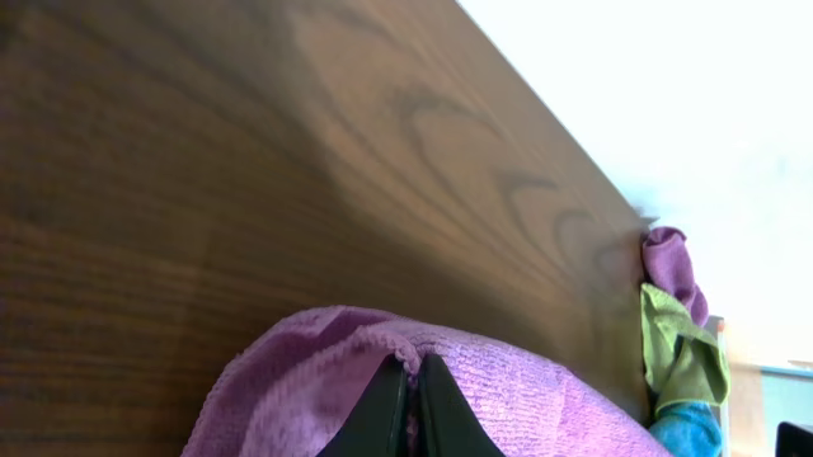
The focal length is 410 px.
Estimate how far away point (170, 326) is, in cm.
13.8
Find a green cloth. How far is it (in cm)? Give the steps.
Position in the image: (684, 359)
Opposite edges: (670, 294), (692, 400)
Span in pixels = sqrt((692 - 670)^2 + (400 - 294)^2) = 108 px
True span: about 13.1 cm
Distance = focal length * true span / span in pixels = 410 * 13.1 / 108 = 49.7 cm
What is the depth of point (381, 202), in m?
0.214
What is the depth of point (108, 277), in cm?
12.7
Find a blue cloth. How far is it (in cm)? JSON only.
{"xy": [684, 430], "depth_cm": 53.2}
